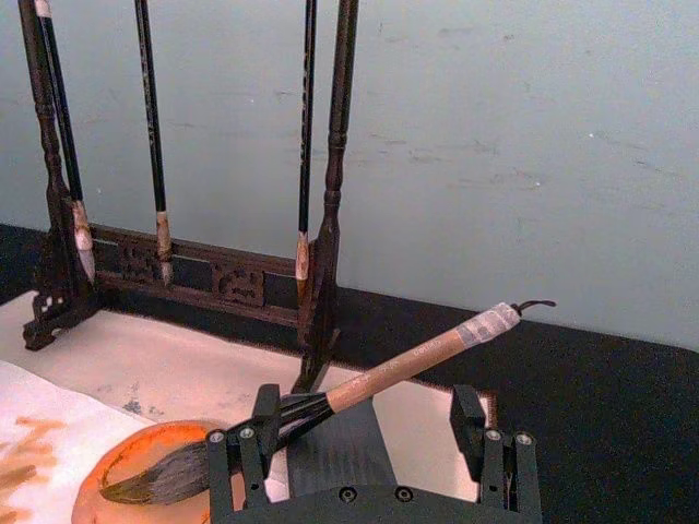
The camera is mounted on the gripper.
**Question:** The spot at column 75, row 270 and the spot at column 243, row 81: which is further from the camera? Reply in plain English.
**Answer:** That would be the spot at column 243, row 81.

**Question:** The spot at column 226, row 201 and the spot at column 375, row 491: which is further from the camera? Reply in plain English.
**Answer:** That would be the spot at column 226, row 201.

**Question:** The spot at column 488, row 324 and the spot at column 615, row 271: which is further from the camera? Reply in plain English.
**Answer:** That would be the spot at column 615, row 271.

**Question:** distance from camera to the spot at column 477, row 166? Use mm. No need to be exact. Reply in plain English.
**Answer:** Looks like 445 mm.

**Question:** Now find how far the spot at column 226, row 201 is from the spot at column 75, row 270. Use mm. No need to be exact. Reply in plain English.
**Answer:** It comes to 194 mm.

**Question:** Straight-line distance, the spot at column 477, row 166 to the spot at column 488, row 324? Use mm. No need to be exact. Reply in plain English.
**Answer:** ~257 mm

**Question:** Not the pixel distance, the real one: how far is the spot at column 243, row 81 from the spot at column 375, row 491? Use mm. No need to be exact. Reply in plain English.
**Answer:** Just about 468 mm.

